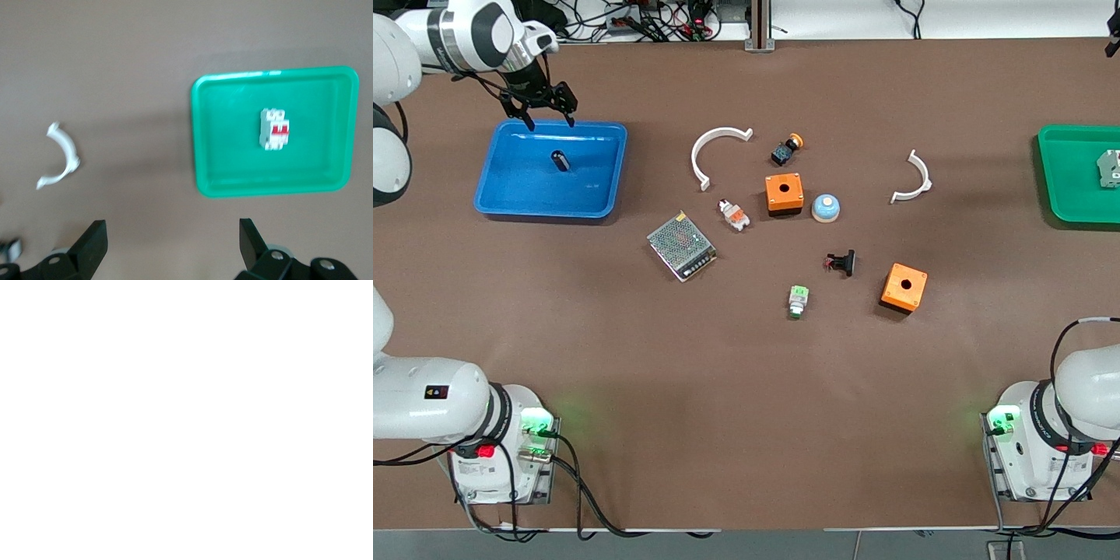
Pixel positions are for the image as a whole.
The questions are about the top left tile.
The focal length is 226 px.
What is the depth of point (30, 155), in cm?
51.4
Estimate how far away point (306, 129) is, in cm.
49.0
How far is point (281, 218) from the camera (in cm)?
54.0
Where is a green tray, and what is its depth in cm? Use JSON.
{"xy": [221, 175], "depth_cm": 51.7}
